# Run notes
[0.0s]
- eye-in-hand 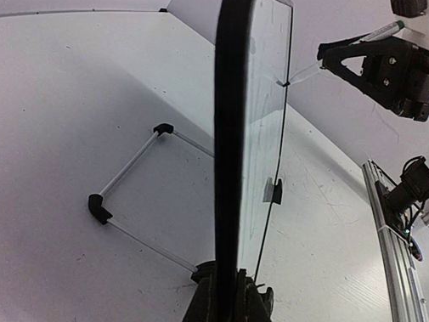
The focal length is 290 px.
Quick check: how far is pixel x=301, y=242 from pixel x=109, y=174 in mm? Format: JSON {"estimate_mm": 239}
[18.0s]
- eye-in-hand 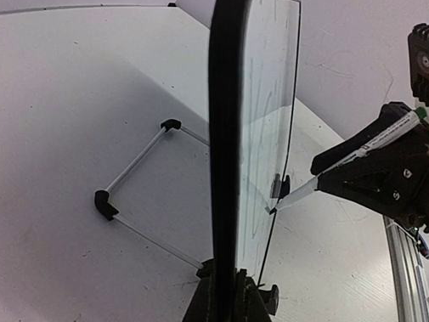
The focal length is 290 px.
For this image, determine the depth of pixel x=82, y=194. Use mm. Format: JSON {"estimate_mm": 216}
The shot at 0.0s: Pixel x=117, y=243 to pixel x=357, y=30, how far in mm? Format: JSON {"estimate_mm": 725}
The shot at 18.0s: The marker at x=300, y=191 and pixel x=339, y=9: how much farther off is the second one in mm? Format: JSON {"estimate_mm": 422}
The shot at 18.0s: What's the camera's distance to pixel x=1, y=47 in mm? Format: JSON {"estimate_mm": 259}
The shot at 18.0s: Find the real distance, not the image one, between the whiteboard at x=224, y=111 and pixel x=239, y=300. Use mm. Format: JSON {"estimate_mm": 57}
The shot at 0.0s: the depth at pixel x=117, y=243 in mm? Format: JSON {"estimate_mm": 209}
